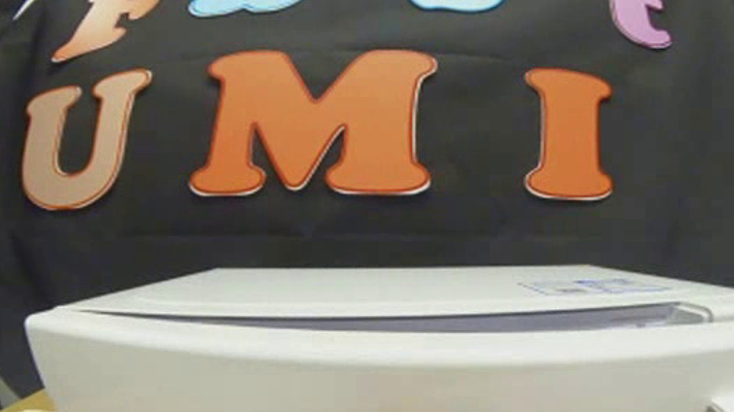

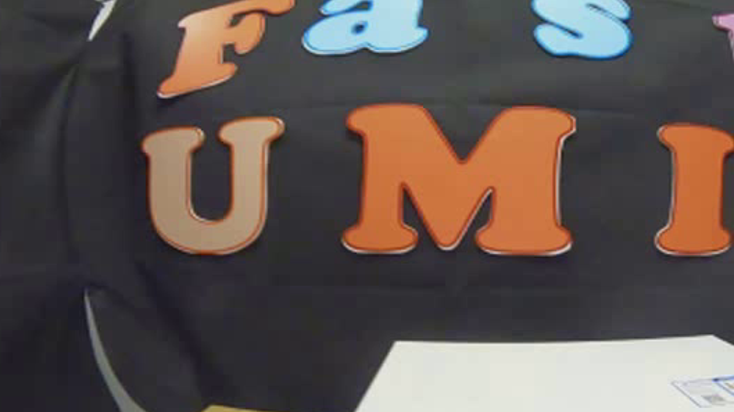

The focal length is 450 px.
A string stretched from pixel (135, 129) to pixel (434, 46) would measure 65.2 cm.
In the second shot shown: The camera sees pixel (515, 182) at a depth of 68.6 cm.
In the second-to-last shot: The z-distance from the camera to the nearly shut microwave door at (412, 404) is 13.0 cm.
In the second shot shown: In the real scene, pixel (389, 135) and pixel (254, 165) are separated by 25.0 cm, point to point.
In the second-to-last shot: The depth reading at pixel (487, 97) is 71.0 cm.
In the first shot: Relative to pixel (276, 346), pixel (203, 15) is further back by 59.9 cm.
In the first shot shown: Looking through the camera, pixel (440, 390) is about 12.9 cm away.
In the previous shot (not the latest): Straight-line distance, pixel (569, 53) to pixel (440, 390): 81.8 cm.
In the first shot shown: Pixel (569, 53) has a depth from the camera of 74.5 cm.
